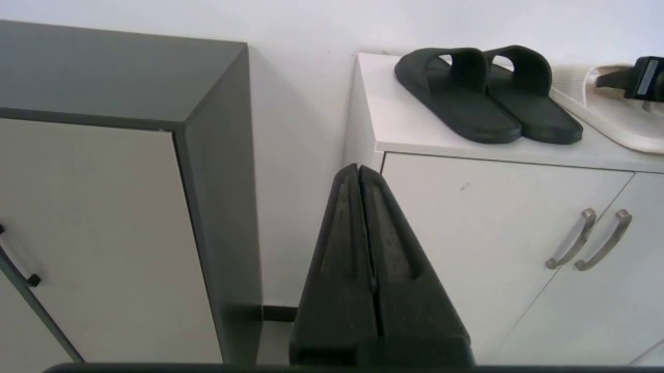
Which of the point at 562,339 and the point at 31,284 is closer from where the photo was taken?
the point at 31,284

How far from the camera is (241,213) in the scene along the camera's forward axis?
416 mm

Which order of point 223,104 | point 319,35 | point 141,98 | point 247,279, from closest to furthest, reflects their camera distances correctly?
point 141,98 < point 223,104 < point 319,35 < point 247,279

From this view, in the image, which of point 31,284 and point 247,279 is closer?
point 31,284

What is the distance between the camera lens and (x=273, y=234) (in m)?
0.57

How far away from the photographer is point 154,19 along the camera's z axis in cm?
35.8

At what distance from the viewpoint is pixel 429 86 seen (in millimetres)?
293

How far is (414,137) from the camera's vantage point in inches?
9.41

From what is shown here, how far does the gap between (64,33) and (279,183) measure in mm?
291

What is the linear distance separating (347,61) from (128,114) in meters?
0.25

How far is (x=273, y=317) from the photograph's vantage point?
0.72 meters

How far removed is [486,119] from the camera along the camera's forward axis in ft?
0.82

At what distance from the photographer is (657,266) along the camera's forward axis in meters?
0.32

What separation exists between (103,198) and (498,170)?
298mm

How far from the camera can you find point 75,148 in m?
0.23

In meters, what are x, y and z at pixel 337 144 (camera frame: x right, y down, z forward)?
(0.009, -0.063, 0.460)

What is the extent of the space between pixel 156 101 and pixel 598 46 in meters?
0.47

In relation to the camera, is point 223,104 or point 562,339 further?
point 562,339

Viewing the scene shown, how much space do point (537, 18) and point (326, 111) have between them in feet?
0.84

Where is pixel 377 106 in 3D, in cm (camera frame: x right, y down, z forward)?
(3.7, -6.9, 27.4)

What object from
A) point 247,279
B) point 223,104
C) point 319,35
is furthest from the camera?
point 247,279

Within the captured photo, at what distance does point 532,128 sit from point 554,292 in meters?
0.19

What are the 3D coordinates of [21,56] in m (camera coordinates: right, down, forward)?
(-0.260, -0.113, 0.282)
